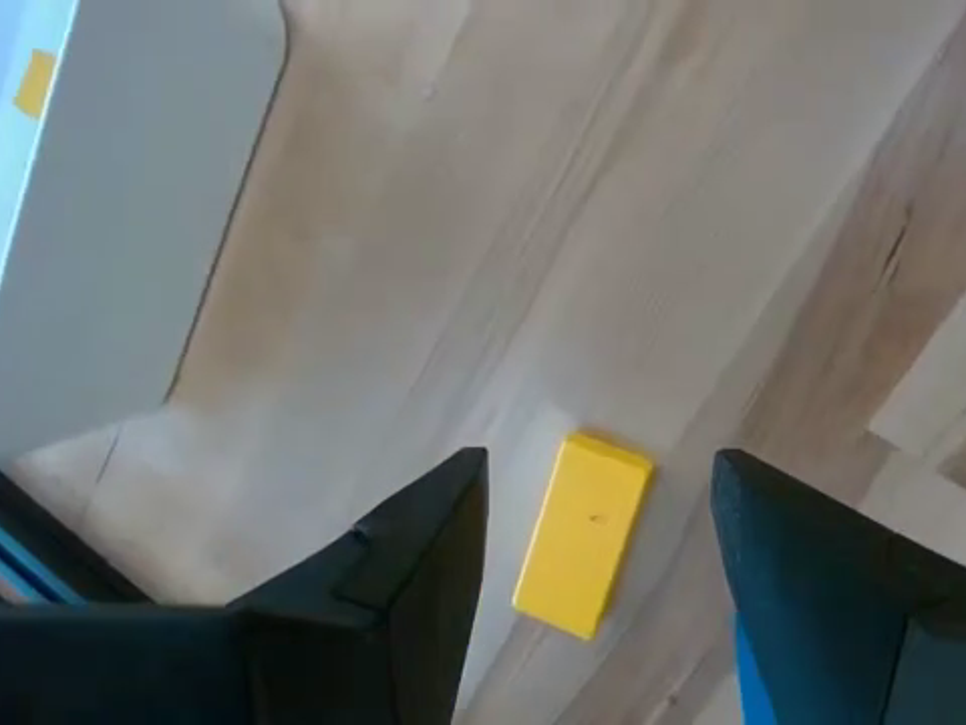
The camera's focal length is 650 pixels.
A grasp on the yellow block at x=602, y=472 requires a jaw opening of about 1.1 inches.
Judging by eye, the yellow block at x=602, y=472 is 8.1 inches from the camera.
Measured end to end, the yellow block at x=602, y=472 is approximately 2.5 inches.
